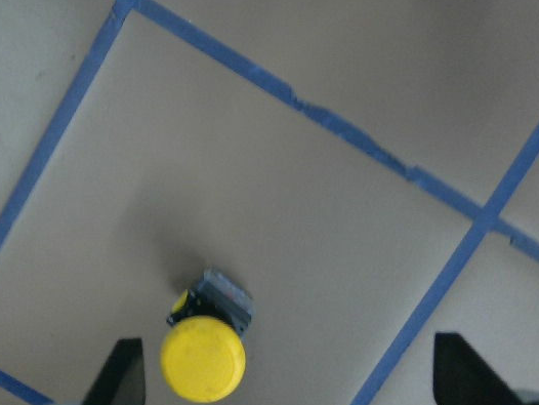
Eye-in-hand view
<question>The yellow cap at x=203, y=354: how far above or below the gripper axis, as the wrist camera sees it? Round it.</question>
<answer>0.03 metres down.</answer>
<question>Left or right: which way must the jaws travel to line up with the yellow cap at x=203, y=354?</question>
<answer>Left.</answer>
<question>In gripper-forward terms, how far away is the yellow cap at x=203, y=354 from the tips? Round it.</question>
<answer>Roughly 0.06 metres.</answer>
